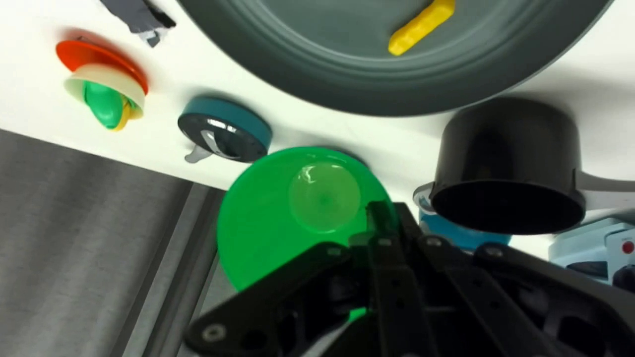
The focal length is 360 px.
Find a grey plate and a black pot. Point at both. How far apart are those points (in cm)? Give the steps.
Grey plate: pixel (309, 43), depth ≈ 29.1 cm
Black pot: pixel (494, 195), depth ≈ 34.9 cm
Difference in the image plane ≈ 21.5 cm
Depth difference = 34.9 − 29.1 = 5.8 cm
Distance = √(difference in the image plane² + depth difference²) = √(21.5² + 5.8²) = 22.3 cm
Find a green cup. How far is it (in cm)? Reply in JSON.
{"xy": [298, 197], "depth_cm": 20.2}
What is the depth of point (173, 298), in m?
1.092
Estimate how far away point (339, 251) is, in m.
0.120
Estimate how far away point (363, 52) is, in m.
0.285
